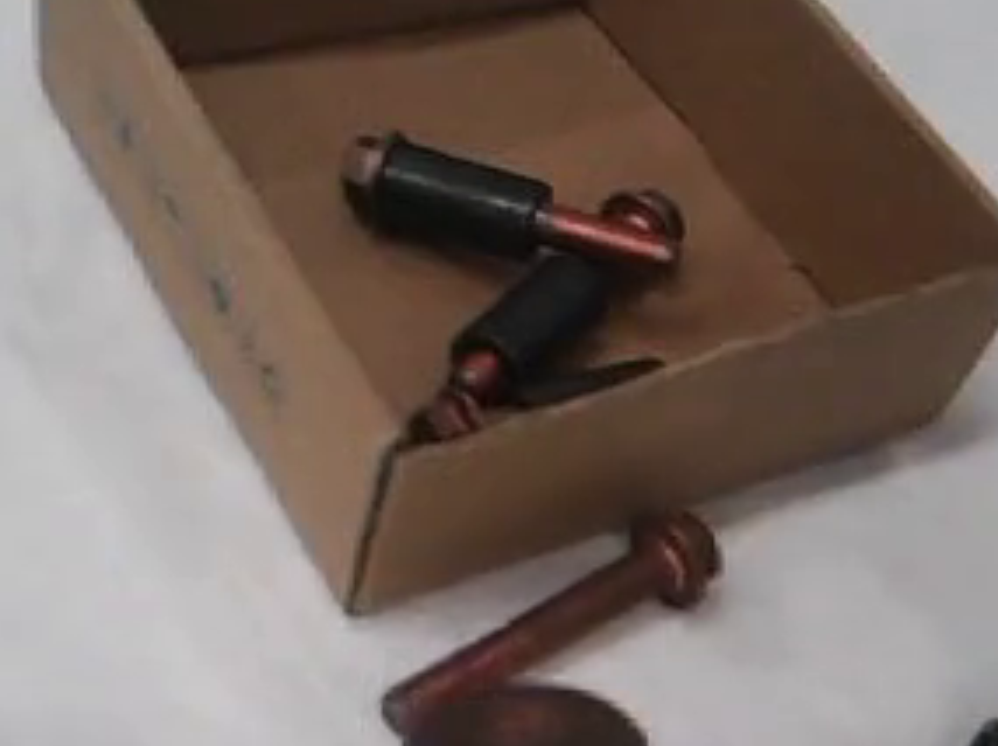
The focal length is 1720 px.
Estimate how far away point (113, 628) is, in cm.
30.7
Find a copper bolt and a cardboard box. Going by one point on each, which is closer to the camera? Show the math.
Copper bolt: pixel (674, 562), depth ≈ 33.0 cm
Cardboard box: pixel (555, 8), depth ≈ 43.6 cm
Comparison: 33.0 < 43.6
Closer: copper bolt
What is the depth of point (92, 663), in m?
0.302
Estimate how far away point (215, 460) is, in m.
0.333
